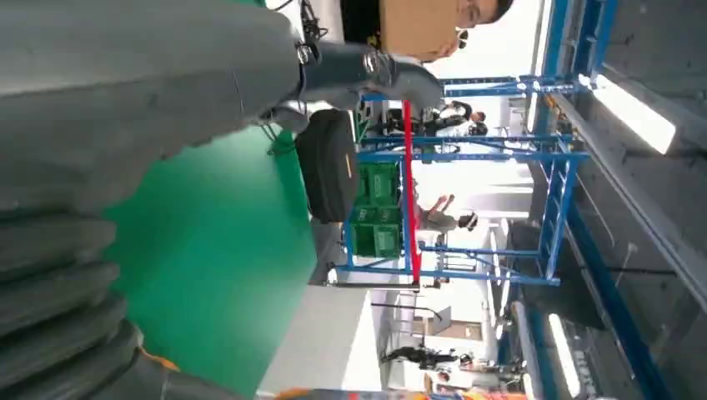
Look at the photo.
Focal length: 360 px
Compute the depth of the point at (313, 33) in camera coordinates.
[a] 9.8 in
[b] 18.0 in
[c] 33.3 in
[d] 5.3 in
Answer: c
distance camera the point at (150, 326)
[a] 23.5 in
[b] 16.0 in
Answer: b
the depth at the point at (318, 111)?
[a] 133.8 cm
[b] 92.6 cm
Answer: b
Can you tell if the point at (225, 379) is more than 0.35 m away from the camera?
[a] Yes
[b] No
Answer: a
